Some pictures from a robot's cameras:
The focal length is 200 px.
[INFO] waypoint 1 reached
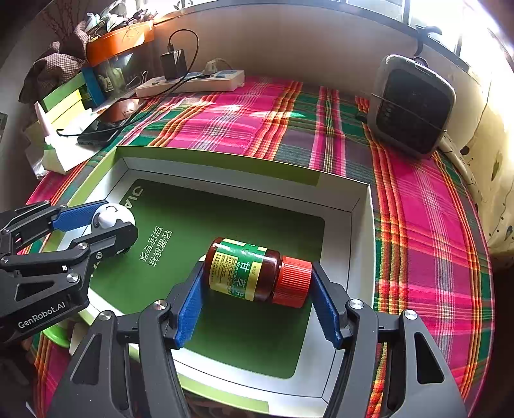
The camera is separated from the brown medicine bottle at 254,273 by 98 millimetres.
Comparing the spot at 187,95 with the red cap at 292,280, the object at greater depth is the spot at 187,95.
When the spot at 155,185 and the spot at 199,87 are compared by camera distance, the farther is the spot at 199,87.
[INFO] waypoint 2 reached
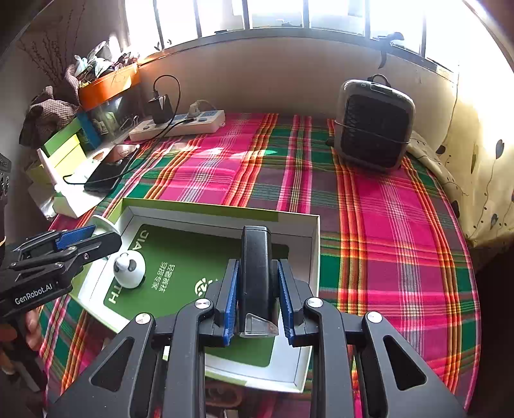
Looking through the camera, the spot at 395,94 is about 175 millimetres away.
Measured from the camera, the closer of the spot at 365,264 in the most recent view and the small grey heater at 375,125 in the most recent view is the spot at 365,264 in the most recent view.
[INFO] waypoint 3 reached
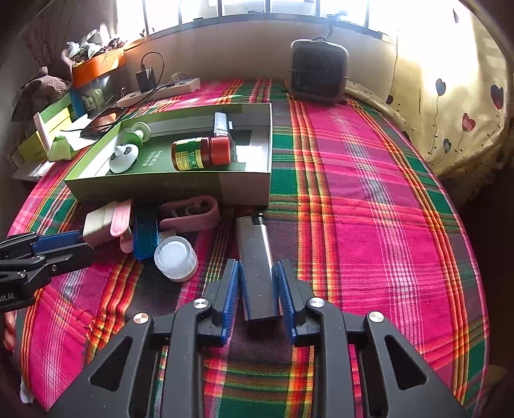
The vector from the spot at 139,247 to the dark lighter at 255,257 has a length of 84 millimetres.
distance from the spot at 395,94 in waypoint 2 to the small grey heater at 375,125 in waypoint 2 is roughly 59 millimetres
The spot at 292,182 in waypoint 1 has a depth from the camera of 143 millimetres.
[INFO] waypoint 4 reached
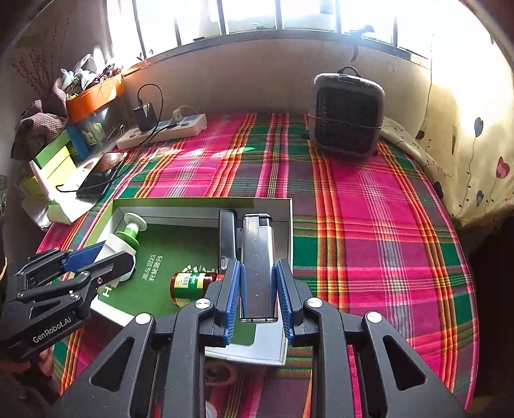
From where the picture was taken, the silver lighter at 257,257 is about 120 millimetres away.
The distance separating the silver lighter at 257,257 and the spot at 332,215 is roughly 133 millimetres.
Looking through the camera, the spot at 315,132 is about 281 millimetres away.
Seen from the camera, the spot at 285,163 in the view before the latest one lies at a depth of 199 millimetres.
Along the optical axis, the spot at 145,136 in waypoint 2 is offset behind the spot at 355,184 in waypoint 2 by 155 millimetres.
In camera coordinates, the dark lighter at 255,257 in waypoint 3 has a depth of 119 millimetres.
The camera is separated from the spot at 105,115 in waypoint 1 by 248 millimetres.
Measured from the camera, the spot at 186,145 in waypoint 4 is 363 millimetres away.
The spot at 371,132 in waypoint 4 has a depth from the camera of 238 millimetres.
